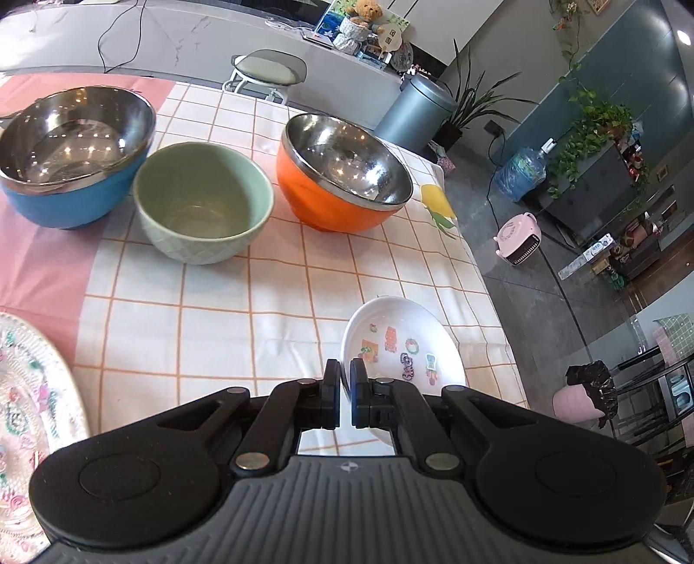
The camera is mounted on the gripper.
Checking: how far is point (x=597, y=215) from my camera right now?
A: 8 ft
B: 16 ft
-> A: 8 ft
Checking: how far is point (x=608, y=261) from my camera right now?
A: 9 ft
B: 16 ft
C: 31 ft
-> A: 9 ft
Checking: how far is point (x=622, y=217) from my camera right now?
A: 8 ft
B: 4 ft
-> A: 8 ft
